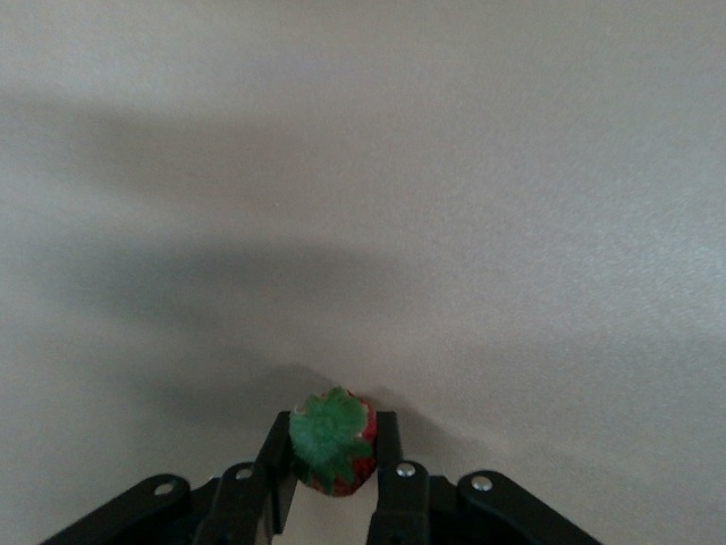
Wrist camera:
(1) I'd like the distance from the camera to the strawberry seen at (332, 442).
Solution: approximately 13 cm
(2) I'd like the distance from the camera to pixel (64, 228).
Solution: approximately 19 cm
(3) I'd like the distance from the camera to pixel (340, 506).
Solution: approximately 17 cm
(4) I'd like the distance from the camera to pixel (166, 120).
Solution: approximately 18 cm
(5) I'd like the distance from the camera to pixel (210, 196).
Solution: approximately 18 cm
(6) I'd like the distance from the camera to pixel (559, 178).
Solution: approximately 16 cm
